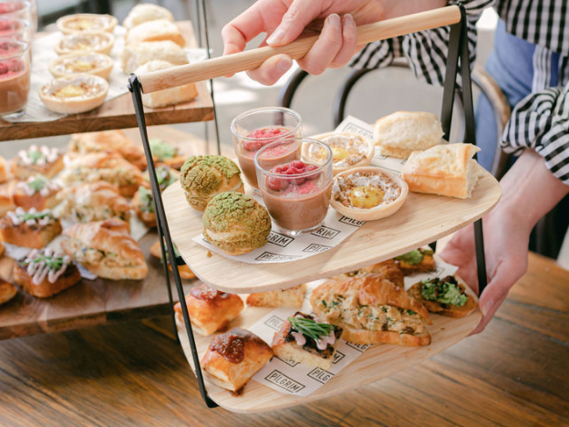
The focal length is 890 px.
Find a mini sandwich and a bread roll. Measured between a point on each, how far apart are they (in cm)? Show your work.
Mini sandwich: at (372, 311), depth ≈ 79.8 cm
Bread roll: at (443, 171), depth ≈ 75.5 cm
Difference across the image ≈ 13.7 cm
Depth difference = 79.8 - 75.5 = 4.3 cm
Straight-line distance = sqrt(difference across the image^2 + depth difference^2) = sqrt(13.7^2 + 4.3^2) = 14.4 cm
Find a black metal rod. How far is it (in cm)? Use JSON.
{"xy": [164, 230], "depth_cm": 70.1}
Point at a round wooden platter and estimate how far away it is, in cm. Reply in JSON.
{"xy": [336, 260], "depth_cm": 69.4}
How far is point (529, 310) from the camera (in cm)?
99.4
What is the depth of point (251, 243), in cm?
70.7
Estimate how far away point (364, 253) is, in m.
0.701
